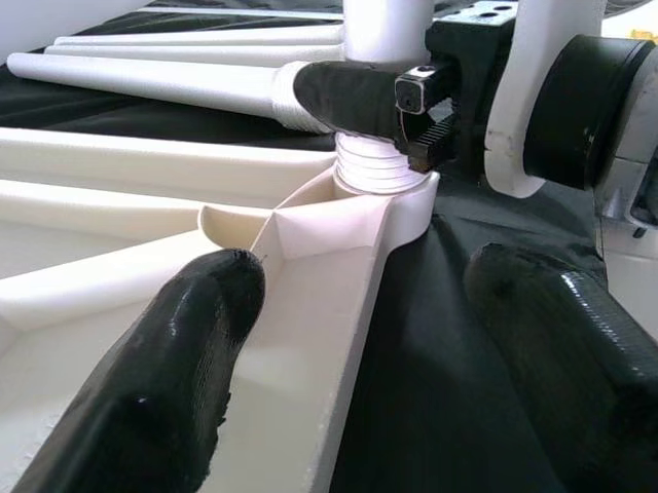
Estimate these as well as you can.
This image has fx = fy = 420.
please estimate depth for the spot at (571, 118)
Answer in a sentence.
The spot at (571, 118) sits 12.0 centimetres from the camera.
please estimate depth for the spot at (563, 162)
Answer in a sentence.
The spot at (563, 162) sits 12.7 centimetres from the camera.
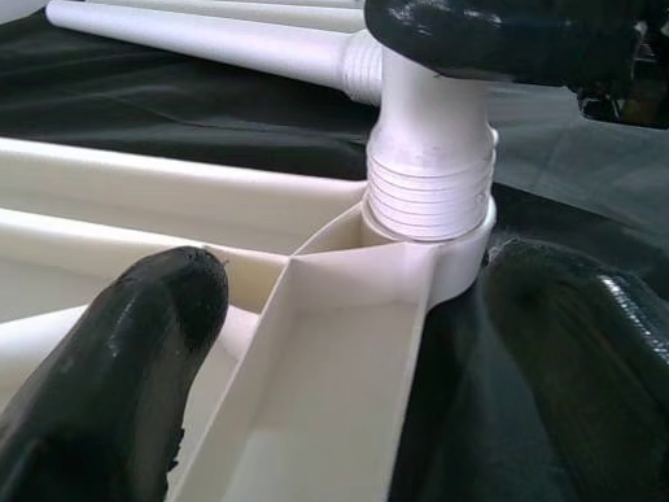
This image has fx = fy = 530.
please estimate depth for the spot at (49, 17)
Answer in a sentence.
The spot at (49, 17) sits 52.4 centimetres from the camera.
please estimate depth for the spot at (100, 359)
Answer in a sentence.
The spot at (100, 359) sits 6.2 centimetres from the camera.
